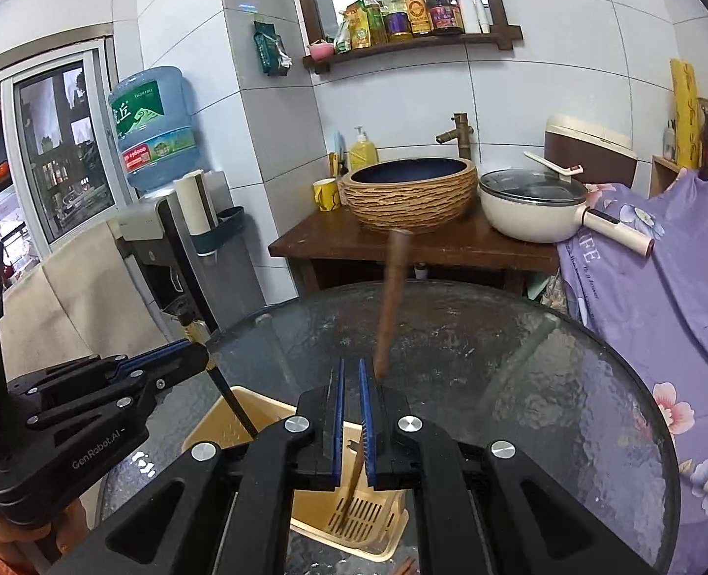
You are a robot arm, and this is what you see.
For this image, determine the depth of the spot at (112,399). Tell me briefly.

Close to 3.6 in.

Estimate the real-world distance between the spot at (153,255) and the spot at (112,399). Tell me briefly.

About 36.1 in.

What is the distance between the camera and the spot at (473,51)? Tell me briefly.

Maybe 27.9 in.

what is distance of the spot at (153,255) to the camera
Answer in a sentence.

I'd estimate 32.1 in.

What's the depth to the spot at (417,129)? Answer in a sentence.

Its depth is about 37.5 in.

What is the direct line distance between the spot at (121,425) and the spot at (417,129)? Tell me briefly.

43.7 in or so.

